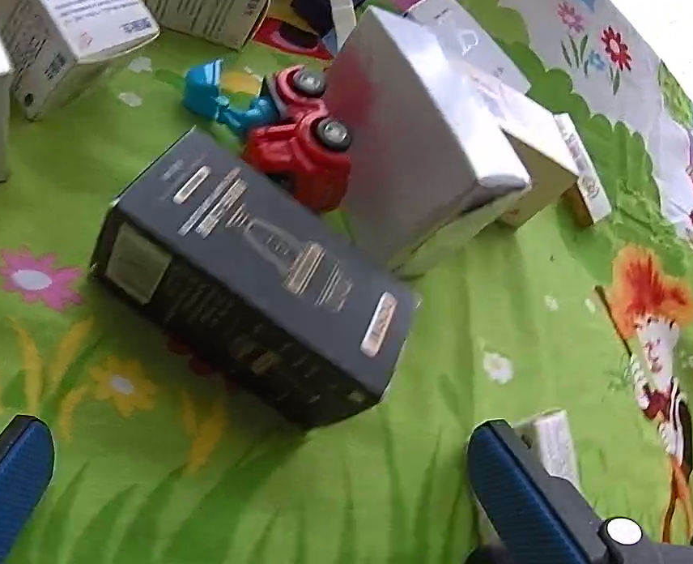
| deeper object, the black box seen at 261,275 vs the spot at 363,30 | spot at 363,30 |
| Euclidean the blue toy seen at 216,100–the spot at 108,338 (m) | 0.102 |
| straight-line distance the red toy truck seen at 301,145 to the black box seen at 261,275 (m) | 0.066 |
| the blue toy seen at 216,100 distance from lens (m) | 0.180 |
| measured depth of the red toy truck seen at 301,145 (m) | 0.168 |
